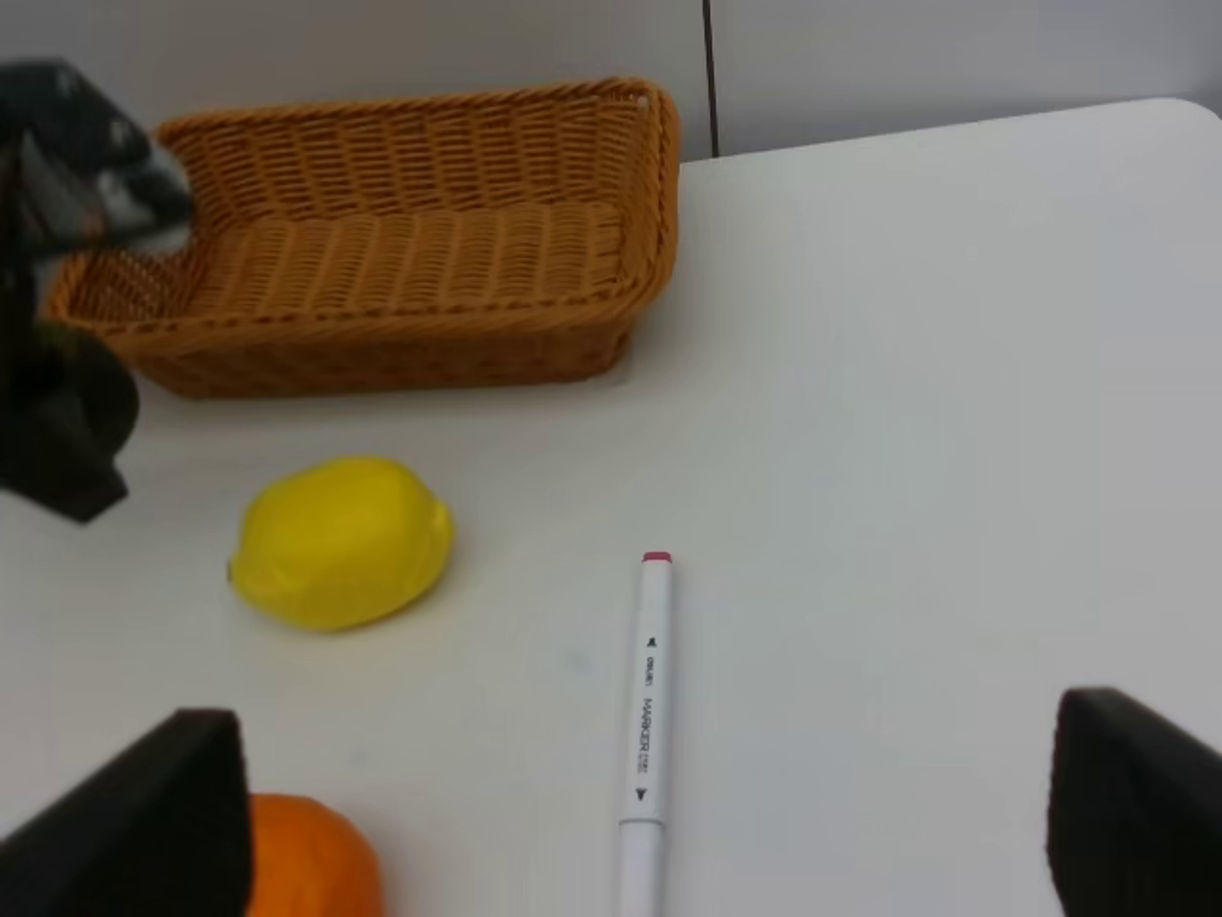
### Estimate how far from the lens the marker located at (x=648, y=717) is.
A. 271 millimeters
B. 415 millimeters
B

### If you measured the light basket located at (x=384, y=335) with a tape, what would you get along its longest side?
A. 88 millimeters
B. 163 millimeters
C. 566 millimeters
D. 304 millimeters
D

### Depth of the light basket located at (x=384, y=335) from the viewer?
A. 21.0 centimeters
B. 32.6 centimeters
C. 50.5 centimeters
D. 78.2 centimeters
C

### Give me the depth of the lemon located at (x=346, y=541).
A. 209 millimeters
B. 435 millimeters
B

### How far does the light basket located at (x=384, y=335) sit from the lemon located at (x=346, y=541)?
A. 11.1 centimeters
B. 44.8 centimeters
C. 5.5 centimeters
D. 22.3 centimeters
A

